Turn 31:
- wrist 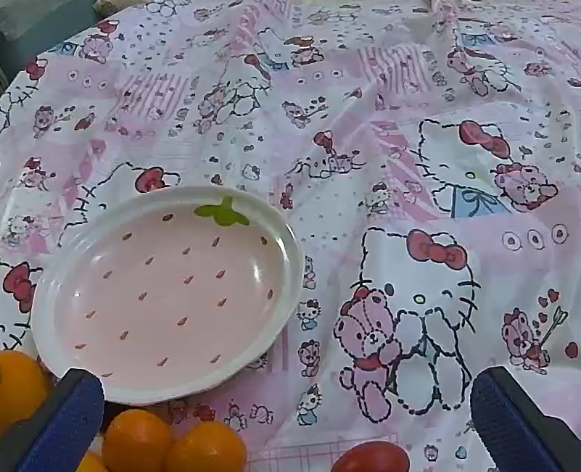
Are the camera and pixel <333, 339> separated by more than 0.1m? Yes.
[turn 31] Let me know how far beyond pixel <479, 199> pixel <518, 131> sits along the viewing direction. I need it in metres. 0.053m behind.
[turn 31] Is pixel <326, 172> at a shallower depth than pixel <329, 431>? No.
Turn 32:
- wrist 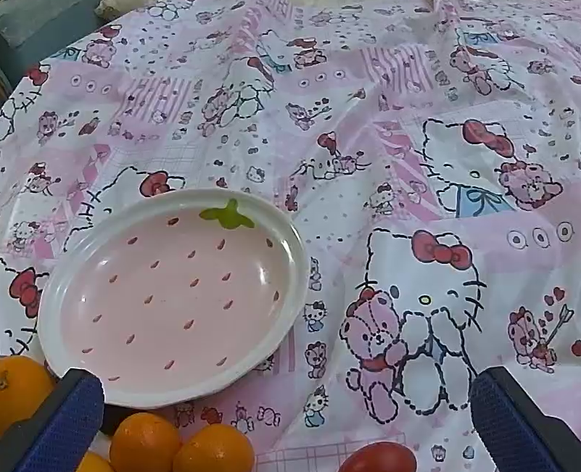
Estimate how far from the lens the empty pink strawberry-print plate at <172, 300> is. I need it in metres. It's about 0.321m away.
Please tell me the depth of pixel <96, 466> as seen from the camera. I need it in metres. Depth: 0.195m.
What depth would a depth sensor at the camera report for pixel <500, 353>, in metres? Its depth is about 0.252m.
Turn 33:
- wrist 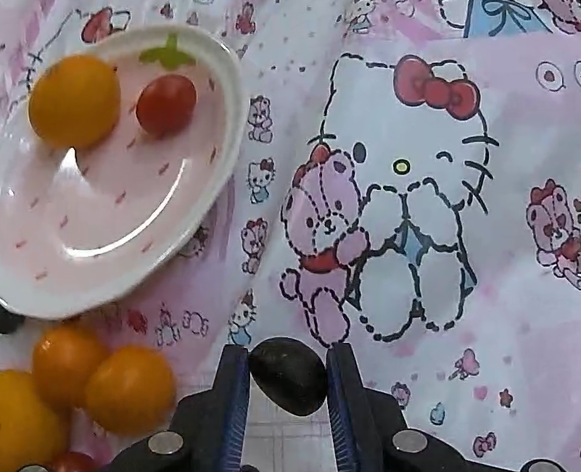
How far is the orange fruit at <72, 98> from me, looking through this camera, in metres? It's about 0.235m away.
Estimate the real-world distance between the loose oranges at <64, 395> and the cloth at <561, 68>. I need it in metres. Looks like 0.292m.
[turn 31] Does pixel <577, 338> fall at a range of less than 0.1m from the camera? No.
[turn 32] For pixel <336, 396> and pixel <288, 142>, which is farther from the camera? Pixel <288, 142> is deeper.
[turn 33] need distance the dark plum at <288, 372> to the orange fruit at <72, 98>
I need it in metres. Estimated: 0.210m.
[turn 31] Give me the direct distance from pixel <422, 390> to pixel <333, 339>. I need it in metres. They're about 0.061m apart.
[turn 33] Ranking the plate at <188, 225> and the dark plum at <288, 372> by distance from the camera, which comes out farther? The plate, by depth.
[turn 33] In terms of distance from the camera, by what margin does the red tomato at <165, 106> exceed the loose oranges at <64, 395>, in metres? 0.055m farther.
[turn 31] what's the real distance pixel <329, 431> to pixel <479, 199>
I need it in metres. Approximately 0.219m.
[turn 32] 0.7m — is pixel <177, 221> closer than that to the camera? Yes.
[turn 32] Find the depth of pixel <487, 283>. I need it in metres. Around 0.274m.
